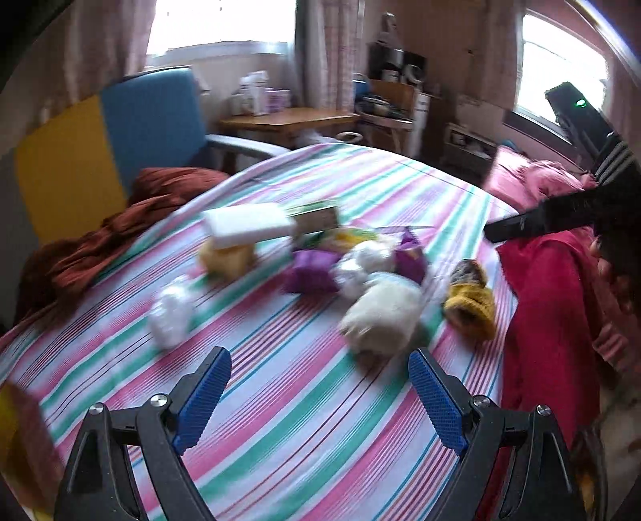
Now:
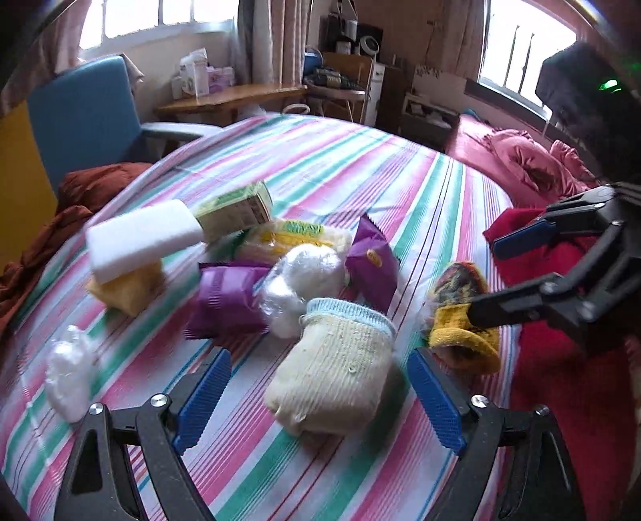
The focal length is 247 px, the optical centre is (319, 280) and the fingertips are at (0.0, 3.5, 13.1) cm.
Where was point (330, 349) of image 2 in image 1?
[383, 296]
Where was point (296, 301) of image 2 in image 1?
[361, 274]
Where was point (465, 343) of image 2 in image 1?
[467, 307]
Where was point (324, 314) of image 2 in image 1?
[380, 279]
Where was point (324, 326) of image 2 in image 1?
[380, 285]
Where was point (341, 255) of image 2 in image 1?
[391, 251]
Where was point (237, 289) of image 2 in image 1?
[321, 265]
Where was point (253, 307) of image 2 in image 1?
[330, 278]
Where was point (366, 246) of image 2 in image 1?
[408, 246]
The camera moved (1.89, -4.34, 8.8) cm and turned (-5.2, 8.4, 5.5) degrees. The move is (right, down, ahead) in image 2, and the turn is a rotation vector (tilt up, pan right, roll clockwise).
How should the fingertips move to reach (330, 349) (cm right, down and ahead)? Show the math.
Same point in image 1: (383, 296)
Lens distortion: small
With the camera's turn undone = (383, 296) rotated by (5.2, -8.4, -5.5) degrees = (346, 269)
Parallax in y = 269 − 349 = -80 px
Pixels from centre = 269 − 280 = -11 px
Depth = (focal length × move down − pixels from centre × move ahead) ÷ parallax = (247 × (-4.34) − (-11) × 8.8) ÷ (-80) = (-1071.98 − (-96.8)) ÷ (-80) = -975.18 ÷ (-80) = 12.2 cm
Right of the camera = (x − centre x) × depth ÷ focal length = (330 − 319) × 12.2 ÷ 247 = 0.5 cm
Down from the camera = (y − centre y) × depth ÷ focal length = (349 − 280) × 12.2 ÷ 247 = 3.4 cm
From the fingertips = (right, down, depth) − fingertips = (0.5, 3.4, 12.2) − (0.0, 3.5, 13.1) = (0.5, -0.1, -0.9) cm
Between the fingers? yes
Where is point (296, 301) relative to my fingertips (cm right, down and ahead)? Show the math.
Same point in image 1: (361, 274)
Lens distortion: small
With the camera's turn undone = (361, 274) rotated by (5.2, -8.4, -5.5) degrees = (323, 249)
Parallax in y = 249 − 301 = -52 px
Pixels from centre = 249 − 280 = -31 px
Depth = (focal length × move down − pixels from centre × move ahead) ÷ parallax = (247 × (-4.34) − (-31) × 8.8) ÷ (-52) = (-1071.98 − (-272.8)) ÷ (-52) = -799.18 ÷ (-52) = 15.4 cm
Right of the camera = (x − centre x) × depth ÷ focal length = (296 − 319) × 15.4 ÷ 247 = -1.4 cm
Down from the camera = (y − centre y) × depth ÷ focal length = (301 − 280) × 15.4 ÷ 247 = 1.3 cm
From the fingertips = (right, down, depth) − fingertips = (-1.4, 1.3, 15.4) − (0.0, 3.5, 13.1) = (-1.4, -2.2, 2.3) cm
Between the fingers? no
